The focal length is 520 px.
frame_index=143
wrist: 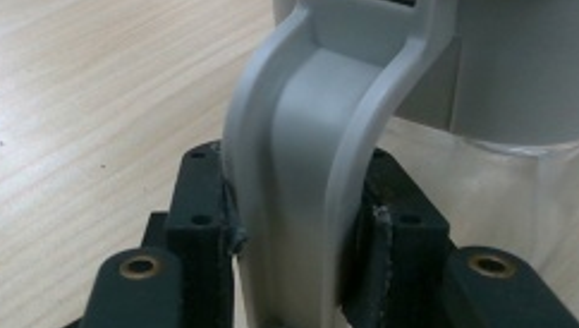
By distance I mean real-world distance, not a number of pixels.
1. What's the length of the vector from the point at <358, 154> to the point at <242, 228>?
1.0 inches
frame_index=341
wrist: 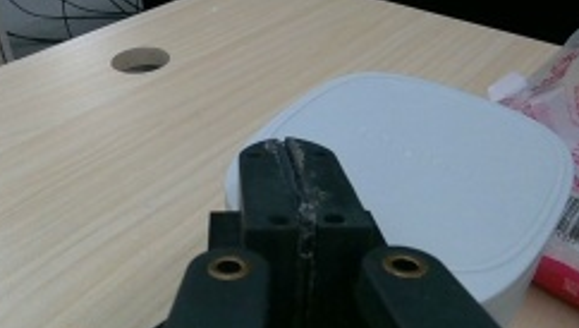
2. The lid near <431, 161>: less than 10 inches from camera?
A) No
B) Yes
B
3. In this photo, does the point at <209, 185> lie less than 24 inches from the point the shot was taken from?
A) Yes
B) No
A
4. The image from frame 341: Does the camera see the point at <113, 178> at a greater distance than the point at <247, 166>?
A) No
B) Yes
B
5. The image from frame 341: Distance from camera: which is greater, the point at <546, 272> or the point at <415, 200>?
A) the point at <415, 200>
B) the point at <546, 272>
B
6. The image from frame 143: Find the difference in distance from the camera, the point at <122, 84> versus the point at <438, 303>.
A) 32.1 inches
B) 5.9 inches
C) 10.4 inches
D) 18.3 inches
B
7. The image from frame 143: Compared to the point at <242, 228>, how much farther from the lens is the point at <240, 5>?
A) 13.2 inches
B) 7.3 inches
B
